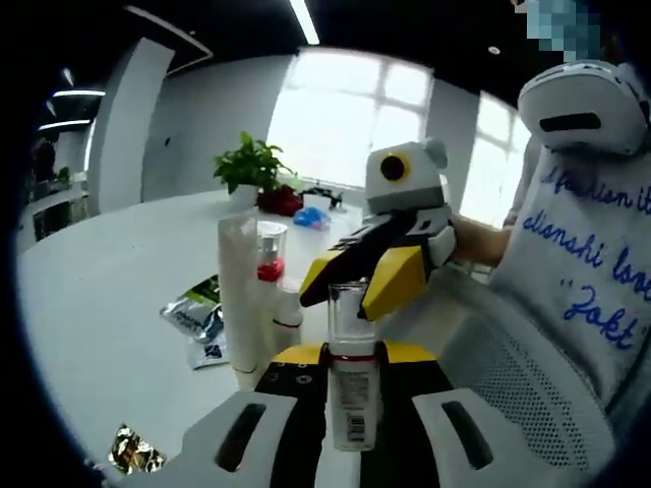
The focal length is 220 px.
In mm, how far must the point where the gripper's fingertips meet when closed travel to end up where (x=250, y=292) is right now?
84

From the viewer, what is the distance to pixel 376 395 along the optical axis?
0.317ft

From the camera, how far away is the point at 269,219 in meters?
0.859

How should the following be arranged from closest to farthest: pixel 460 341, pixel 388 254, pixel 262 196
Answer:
pixel 388 254, pixel 460 341, pixel 262 196

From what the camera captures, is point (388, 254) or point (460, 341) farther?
point (460, 341)

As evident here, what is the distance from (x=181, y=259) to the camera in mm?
387

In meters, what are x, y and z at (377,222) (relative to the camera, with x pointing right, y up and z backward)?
(0.029, 0.026, -0.195)

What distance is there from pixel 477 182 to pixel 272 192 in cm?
225.4

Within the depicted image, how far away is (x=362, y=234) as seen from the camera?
17.4 cm

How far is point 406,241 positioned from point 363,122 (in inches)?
92.19

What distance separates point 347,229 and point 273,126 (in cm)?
184.0

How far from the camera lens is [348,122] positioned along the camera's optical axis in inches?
79.54

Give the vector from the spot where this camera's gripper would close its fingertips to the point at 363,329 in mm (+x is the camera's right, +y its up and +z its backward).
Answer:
(11, 11, 22)

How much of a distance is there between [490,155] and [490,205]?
2.077 ft

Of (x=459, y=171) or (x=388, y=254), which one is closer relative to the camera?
(x=388, y=254)

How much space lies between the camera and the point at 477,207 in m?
2.187

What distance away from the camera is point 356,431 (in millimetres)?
95

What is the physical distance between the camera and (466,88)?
5.736 feet

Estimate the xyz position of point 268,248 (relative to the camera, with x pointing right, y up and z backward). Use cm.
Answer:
(-7.3, 0.2, -19.0)

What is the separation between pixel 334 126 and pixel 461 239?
2.250 meters

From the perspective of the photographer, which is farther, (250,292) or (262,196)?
(262,196)

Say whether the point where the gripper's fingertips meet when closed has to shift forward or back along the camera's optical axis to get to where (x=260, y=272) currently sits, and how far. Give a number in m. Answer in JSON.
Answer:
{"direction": "forward", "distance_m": 0.065}

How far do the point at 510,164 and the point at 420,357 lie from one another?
300.2cm

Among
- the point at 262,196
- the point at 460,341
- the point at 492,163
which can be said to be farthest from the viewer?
the point at 492,163

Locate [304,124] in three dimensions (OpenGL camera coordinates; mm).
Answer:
(-454, 1362, -2018)

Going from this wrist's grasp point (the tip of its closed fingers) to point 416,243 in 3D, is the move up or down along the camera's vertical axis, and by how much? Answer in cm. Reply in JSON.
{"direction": "up", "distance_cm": 5.5}

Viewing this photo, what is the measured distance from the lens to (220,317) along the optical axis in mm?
272
